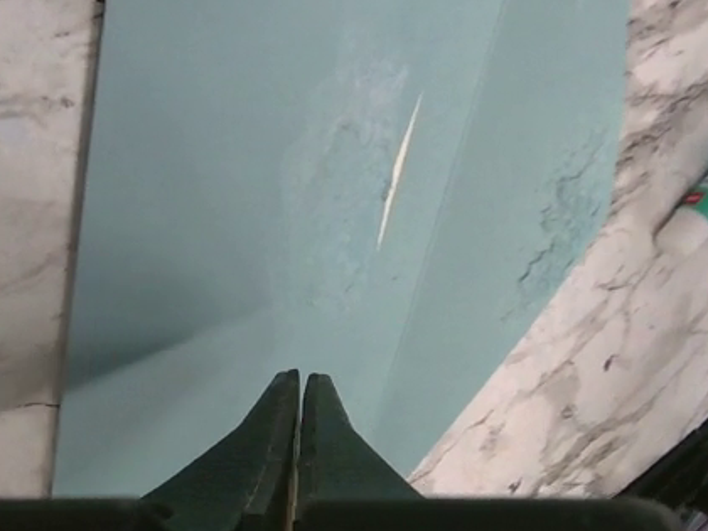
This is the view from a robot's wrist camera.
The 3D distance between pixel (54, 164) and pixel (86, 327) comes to 1.5in.
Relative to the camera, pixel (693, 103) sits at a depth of 11.2in.
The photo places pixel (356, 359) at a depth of 8.2in.
